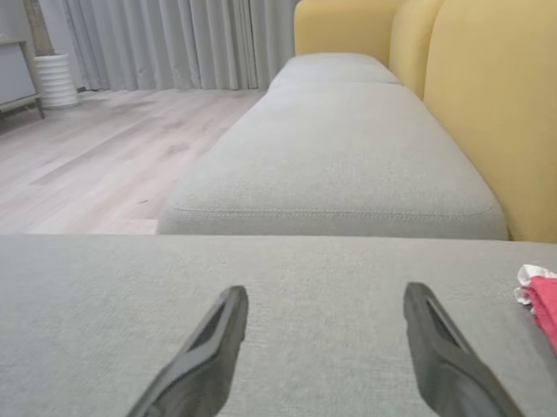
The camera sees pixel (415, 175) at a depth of 63.1 cm.
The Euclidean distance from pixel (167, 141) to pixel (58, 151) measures 55.5 cm.
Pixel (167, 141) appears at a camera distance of 227.1 cm.
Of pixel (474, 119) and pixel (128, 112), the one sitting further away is pixel (128, 112).
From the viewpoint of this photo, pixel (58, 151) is 221.6 cm away.
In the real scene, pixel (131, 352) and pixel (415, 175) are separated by 51.0 cm, point to point.
